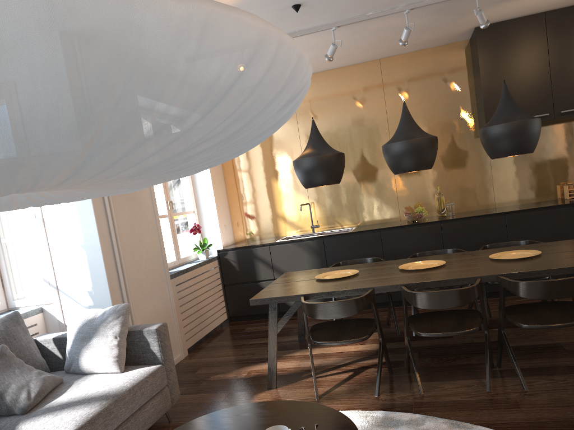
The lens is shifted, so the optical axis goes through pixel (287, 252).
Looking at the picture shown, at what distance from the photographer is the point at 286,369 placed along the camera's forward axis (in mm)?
3998

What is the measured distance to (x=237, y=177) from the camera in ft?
20.9

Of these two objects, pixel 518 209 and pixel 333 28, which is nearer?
pixel 333 28

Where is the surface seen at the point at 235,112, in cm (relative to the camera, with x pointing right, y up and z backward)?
(-9, 24, -86)

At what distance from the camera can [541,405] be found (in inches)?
109

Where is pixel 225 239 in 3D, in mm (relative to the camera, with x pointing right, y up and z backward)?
(-767, 154, -6193)

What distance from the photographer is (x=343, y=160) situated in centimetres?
382

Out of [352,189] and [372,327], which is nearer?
[372,327]

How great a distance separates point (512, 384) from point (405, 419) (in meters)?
0.78

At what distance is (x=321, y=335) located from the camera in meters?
3.41

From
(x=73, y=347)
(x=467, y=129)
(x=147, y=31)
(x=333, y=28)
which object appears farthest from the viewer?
(x=467, y=129)

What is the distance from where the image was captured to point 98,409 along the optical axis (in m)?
2.64

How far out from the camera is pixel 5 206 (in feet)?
4.28

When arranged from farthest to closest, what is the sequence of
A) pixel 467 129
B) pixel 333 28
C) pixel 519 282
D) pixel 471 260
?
1. pixel 467 129
2. pixel 333 28
3. pixel 471 260
4. pixel 519 282

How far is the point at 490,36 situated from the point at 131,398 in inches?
188

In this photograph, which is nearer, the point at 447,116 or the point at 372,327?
the point at 372,327

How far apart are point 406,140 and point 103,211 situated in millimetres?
2328

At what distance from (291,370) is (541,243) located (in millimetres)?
2282

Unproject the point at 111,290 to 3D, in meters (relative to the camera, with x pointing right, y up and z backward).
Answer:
(-1.34, -0.29, -3.78)

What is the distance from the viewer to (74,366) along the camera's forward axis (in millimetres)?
3208

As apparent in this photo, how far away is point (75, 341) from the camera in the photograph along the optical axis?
3225 millimetres

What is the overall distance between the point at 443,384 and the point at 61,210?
3029 millimetres

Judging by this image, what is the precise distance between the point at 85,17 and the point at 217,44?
0.63ft
